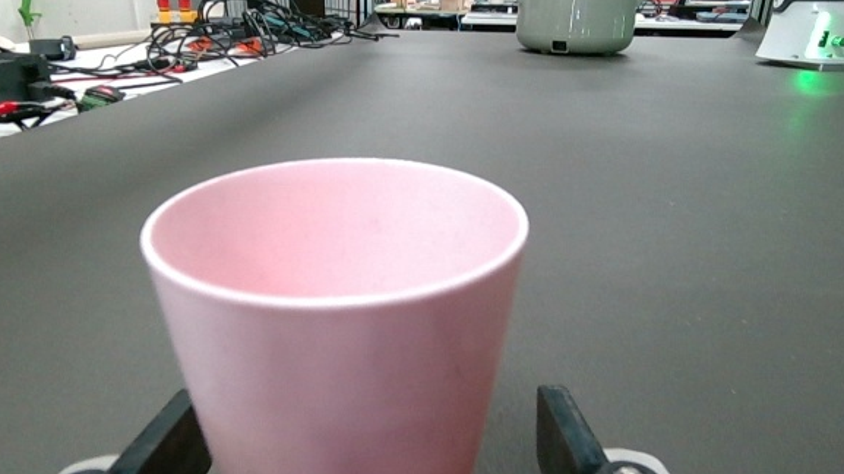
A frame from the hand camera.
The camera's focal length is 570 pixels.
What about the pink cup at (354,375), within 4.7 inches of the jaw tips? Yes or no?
Yes.
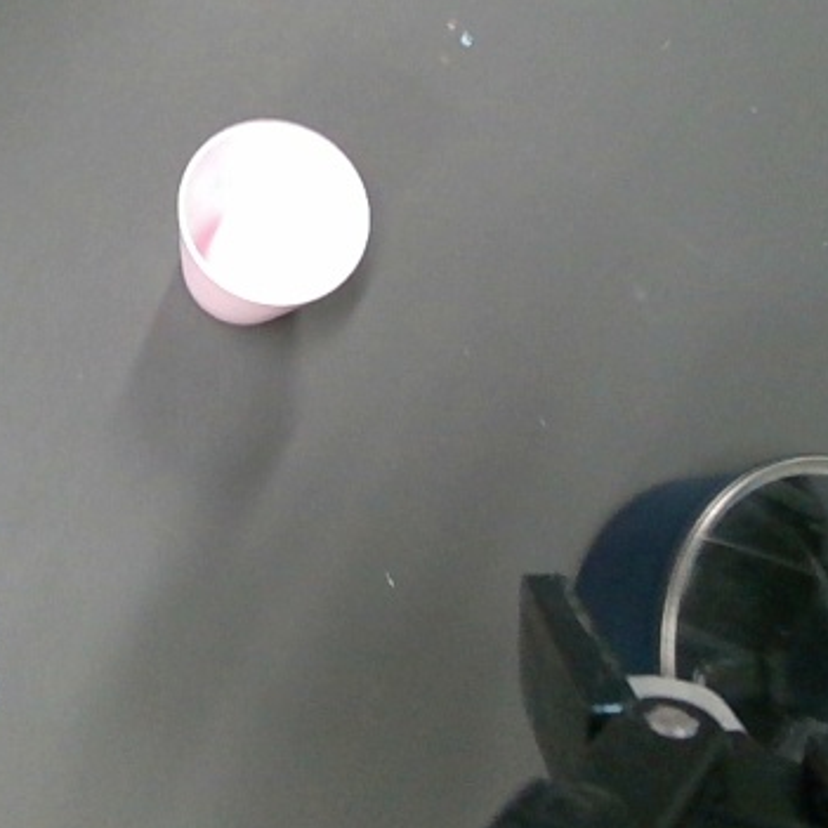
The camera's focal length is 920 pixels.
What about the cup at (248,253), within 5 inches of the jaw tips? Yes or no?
No.
